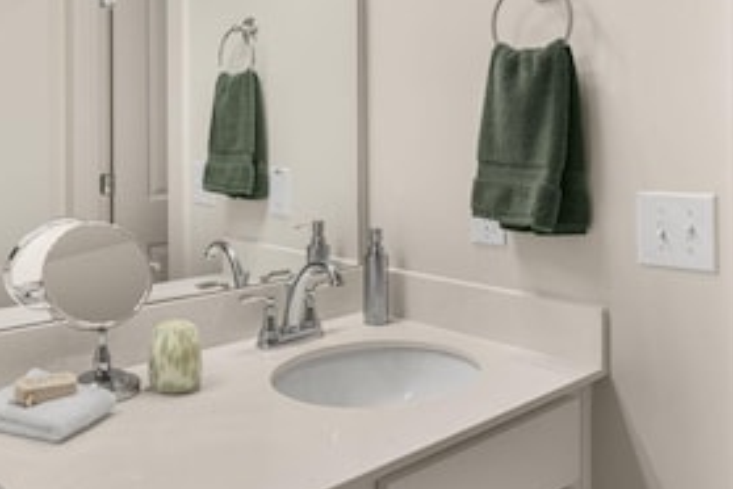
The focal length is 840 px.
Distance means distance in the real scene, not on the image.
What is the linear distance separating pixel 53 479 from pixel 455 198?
3.13ft

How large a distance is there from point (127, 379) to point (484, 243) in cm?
72

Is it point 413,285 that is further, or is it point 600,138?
point 413,285

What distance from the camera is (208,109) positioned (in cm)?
162

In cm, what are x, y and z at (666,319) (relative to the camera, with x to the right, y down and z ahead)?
(49, 11, 143)

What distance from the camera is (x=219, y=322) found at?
1621mm

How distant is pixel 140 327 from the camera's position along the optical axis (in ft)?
4.88

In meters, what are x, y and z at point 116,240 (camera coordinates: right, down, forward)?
(-0.42, -0.01, 1.38)

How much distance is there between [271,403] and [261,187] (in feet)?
1.79

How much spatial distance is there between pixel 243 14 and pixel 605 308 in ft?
2.93

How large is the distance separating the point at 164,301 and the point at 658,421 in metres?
0.88

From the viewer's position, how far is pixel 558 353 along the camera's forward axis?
5.11 ft

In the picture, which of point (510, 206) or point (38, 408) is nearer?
point (38, 408)

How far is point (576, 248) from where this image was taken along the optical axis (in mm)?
1529

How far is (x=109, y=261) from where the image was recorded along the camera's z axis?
1.36 m

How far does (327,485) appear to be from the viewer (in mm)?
1035

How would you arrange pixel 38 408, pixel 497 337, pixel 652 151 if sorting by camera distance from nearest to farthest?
pixel 38 408 → pixel 652 151 → pixel 497 337

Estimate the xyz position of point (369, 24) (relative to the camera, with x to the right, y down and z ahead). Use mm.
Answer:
(4, -489, 1808)

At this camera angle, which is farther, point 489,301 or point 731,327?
point 489,301

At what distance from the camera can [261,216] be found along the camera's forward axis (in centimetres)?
173

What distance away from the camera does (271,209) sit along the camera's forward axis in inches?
68.9

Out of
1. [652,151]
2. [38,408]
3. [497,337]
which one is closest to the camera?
[38,408]

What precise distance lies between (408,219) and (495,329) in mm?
301
